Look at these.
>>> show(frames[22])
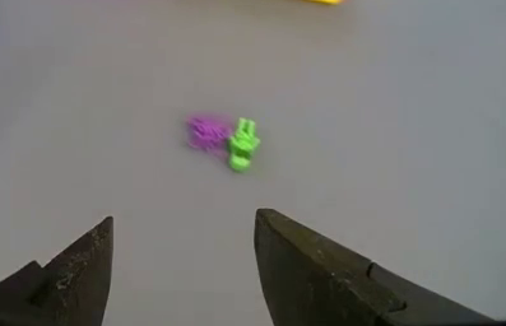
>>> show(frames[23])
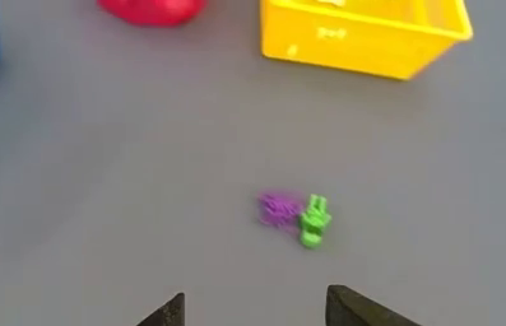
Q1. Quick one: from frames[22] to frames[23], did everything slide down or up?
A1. down

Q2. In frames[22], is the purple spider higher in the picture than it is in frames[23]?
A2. yes

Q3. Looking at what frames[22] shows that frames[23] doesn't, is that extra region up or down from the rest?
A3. down

